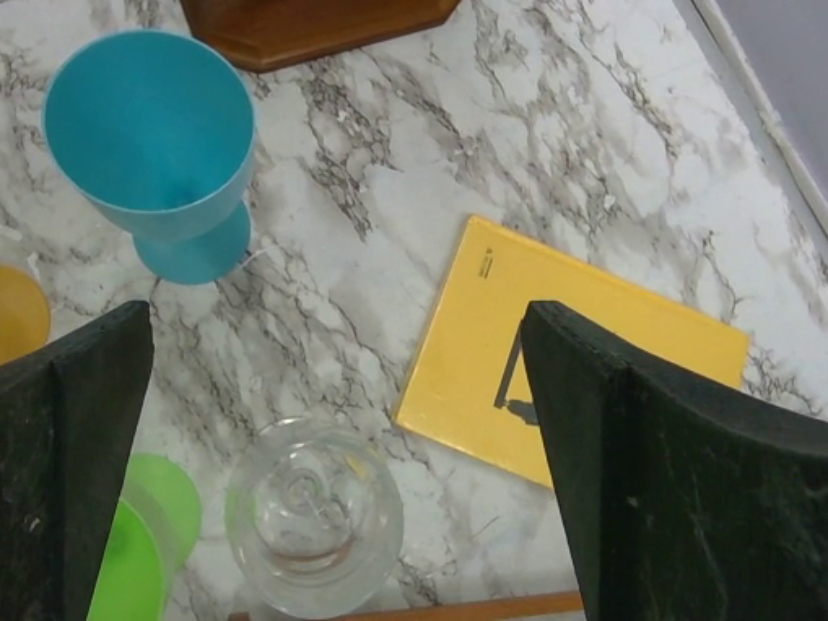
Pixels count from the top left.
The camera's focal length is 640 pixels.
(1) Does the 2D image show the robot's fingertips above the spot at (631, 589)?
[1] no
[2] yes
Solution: 2
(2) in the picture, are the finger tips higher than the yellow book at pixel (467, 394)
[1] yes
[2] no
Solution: 1
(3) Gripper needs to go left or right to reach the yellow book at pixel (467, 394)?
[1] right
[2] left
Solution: 1
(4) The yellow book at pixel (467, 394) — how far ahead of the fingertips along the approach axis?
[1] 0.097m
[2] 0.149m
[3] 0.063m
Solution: 1
